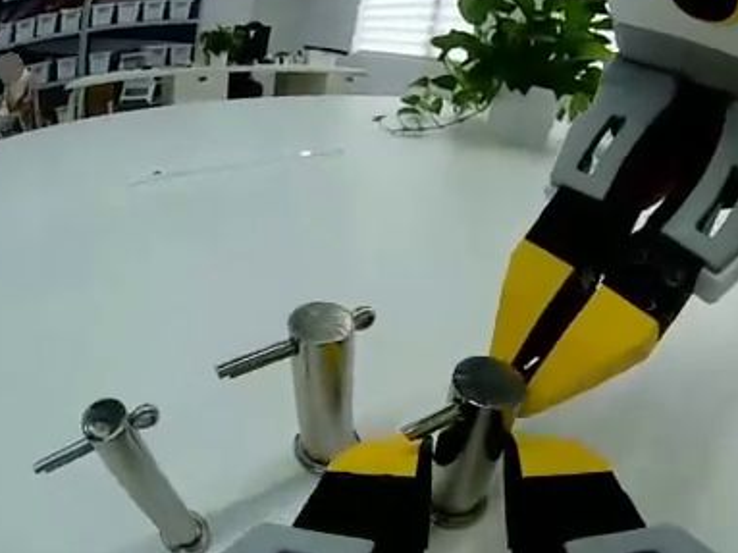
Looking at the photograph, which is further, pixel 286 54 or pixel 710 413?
pixel 286 54

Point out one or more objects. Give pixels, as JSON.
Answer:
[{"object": "white table", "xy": [106, 249]}]

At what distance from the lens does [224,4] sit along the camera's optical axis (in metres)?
4.08

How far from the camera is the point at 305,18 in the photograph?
4.54 meters

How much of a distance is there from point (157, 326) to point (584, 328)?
0.21 m

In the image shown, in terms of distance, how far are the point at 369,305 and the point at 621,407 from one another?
0.496ft

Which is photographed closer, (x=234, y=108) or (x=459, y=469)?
(x=459, y=469)

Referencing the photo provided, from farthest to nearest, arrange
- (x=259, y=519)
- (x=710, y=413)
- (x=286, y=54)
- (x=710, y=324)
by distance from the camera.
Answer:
(x=286, y=54) > (x=710, y=324) > (x=710, y=413) > (x=259, y=519)

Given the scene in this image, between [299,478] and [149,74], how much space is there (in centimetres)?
333.3

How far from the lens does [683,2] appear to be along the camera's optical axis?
6.7 centimetres

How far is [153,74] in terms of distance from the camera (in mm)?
2526

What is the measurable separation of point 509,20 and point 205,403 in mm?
861

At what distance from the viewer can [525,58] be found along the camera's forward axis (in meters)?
0.64

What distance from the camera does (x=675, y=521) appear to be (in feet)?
0.35

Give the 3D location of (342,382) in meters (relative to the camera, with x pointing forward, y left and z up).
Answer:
(0.121, 0.009, -0.032)

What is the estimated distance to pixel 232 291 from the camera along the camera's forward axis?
0.24 meters

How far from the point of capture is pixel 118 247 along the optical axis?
0.27 metres

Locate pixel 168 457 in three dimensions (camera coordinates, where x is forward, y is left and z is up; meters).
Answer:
(0.137, 0.084, -0.071)
